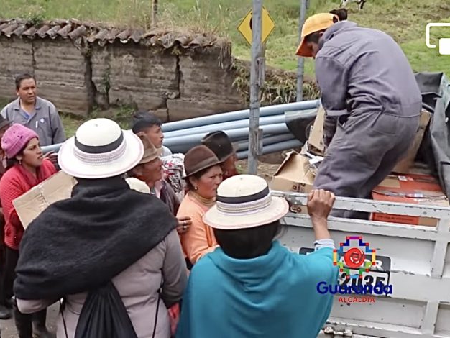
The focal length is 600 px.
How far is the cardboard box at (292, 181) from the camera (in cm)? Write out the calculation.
Edge pixels: (307, 155), (291, 209)
Real size ≈ 35.3 cm
Size in the image = √((307 − 291)² + (209 − 155)²) = 56 px
Depth = focal length × real size / size in the image = 600 × 35.3 / 56 = 378.2 cm
